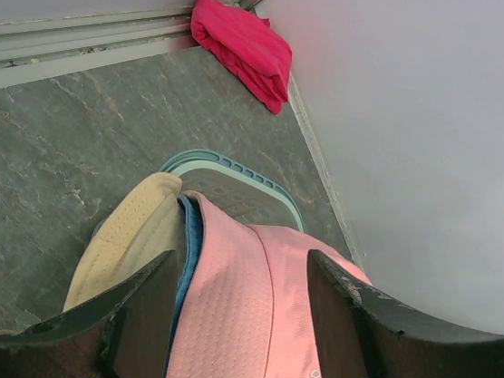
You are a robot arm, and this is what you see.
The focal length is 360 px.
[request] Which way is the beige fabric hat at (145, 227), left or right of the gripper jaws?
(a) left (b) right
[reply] (a)
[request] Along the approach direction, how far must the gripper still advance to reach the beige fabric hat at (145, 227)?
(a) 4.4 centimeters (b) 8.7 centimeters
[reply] (a)
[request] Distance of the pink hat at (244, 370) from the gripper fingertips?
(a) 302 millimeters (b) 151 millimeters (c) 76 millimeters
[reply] (c)
